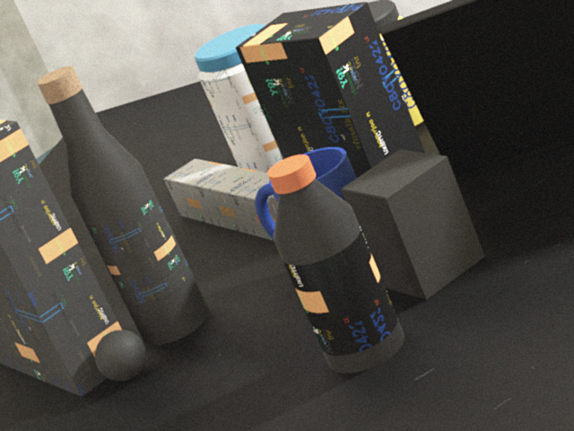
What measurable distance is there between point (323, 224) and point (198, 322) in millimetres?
238

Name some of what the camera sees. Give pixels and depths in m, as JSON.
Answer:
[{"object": "bottle", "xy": [124, 218], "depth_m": 1.092}]

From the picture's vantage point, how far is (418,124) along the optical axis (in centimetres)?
133.4

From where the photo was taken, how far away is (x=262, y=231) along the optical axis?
1242 millimetres

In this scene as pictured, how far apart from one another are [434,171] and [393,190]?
0.121 ft

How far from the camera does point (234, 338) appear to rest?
3.600 feet

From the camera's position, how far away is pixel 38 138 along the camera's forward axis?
414.9 centimetres

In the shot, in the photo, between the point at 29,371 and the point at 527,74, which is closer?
the point at 527,74

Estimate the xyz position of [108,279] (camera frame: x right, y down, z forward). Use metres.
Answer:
(-0.166, 0.059, 1.304)

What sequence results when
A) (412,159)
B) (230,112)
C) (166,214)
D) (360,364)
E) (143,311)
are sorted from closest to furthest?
1. (360,364)
2. (412,159)
3. (143,311)
4. (230,112)
5. (166,214)

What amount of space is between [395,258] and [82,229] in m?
0.509

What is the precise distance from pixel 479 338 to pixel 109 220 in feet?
1.022

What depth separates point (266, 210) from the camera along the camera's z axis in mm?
1151

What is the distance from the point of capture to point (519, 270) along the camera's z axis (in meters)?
1.017

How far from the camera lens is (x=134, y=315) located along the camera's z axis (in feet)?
3.729

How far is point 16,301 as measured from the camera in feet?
3.611

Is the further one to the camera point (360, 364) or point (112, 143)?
point (112, 143)

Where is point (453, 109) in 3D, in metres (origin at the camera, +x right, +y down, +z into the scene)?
(0.132, -0.083, 1.113)
